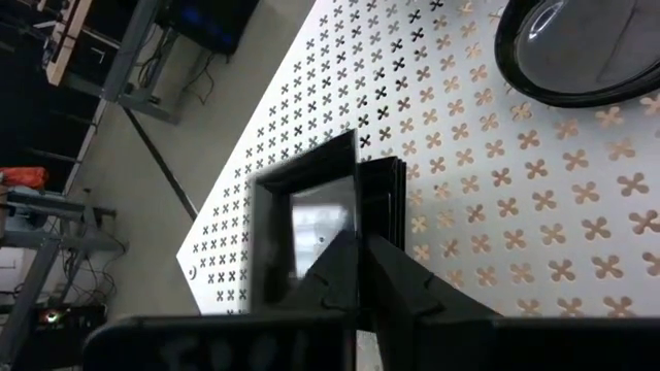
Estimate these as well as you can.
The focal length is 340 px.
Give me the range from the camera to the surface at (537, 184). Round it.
Approximately 4 in.
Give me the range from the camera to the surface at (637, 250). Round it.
Approximately 4 in.
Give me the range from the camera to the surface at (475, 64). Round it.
Approximately 5 in.
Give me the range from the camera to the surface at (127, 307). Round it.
Approximately 95 in.
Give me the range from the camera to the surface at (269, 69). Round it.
Approximately 74 in.
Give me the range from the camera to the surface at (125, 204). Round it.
Approximately 112 in.
